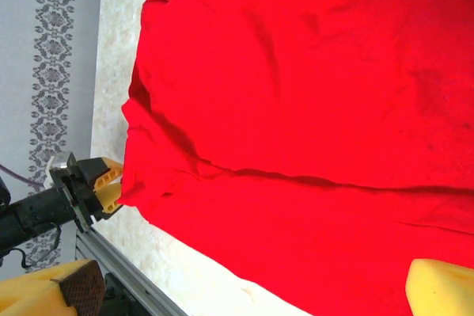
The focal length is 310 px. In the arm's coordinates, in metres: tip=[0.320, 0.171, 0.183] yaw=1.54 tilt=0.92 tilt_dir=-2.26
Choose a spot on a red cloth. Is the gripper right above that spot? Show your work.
Red cloth: pixel (315, 108)
Where the gripper would land: (428, 219)
Offset right in the image ~ -0.086 m
Offset up in the image ~ 0.087 m
Image right, in the arm's axes = (cos(yaw), sin(yaw)) = (cos(1.54), sin(1.54)) = (0.031, 1.000)
Image up, in the arm's axes = (-sin(yaw), cos(yaw)) = (-1.000, 0.031)
Move = offset right * image right + offset up * image up = -0.086 * (0.031, 1.000) + 0.087 * (-1.000, 0.031) = (-0.090, -0.083) m
Goal = tip + move = (0.320, 0.171) + (-0.090, -0.083) = (0.230, 0.088) m
Distance to move = sqrt((-0.090)**2 + (-0.083)**2) = 0.122 m
Lined up (within 0.02 m)? 0.122 >= 0.02, so no
